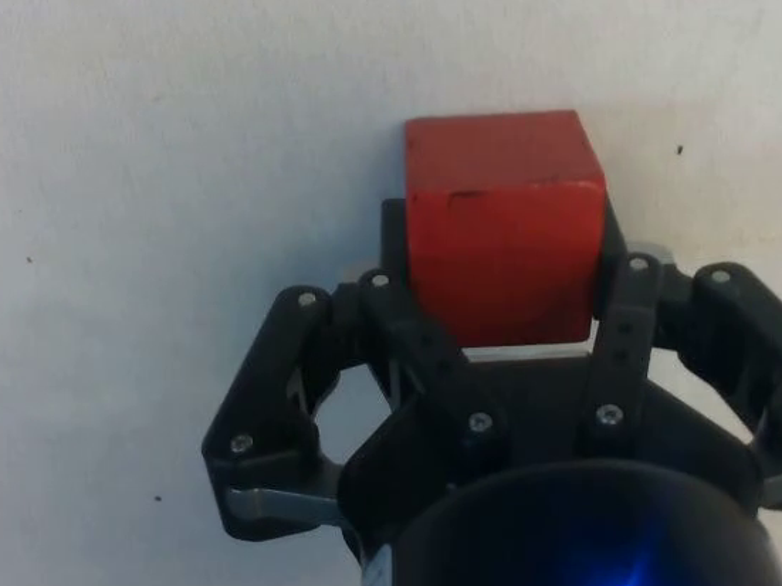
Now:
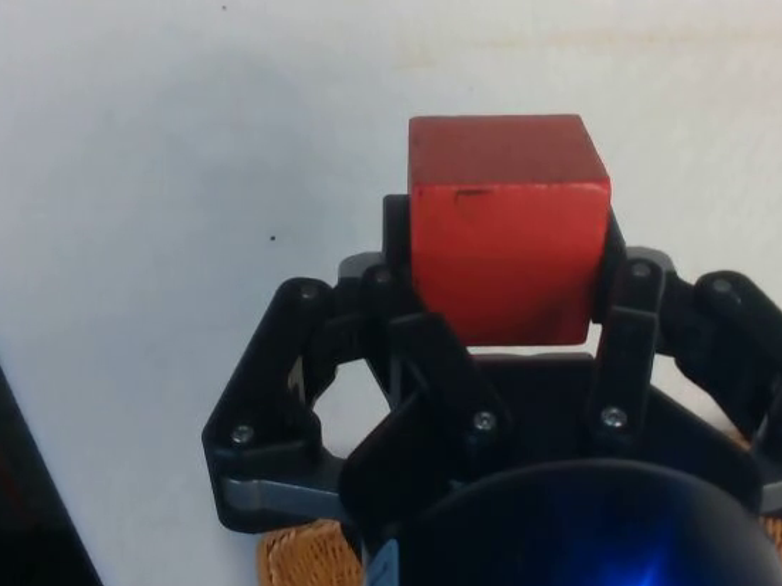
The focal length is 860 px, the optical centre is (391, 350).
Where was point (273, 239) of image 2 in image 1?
[158, 500]
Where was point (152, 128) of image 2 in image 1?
out of view
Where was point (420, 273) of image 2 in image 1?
moved
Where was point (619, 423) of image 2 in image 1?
moved
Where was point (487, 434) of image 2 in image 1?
moved
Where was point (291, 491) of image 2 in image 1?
moved
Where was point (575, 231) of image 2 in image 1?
moved
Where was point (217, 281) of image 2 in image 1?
[101, 545]
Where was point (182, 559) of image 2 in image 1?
out of view
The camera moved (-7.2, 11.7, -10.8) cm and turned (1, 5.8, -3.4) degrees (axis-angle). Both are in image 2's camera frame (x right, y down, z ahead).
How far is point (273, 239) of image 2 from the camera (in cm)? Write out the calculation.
Match in image 1: (158, 500)
Lens distortion: small
Corrected for the turn = (158, 500) rotated by (-1, -5.8, 3.4) degrees = (51, 504)
Shift in y = 504 - 239 = 265 px
Pixels from centre = 504 - 350 = 154 px
Depth = (focal length × move down - pixels from centre × move ahead) / shift = (860 × 11.7 - 154 × (-10.8)) / 265 = (10062 - (-1663.2)) / 265 = 11725.2 / 265 = 44.2 cm
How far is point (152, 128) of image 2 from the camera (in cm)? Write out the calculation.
Match in image 1: out of view, so can't triangulate
Depth by eye ≈ 41.2 cm
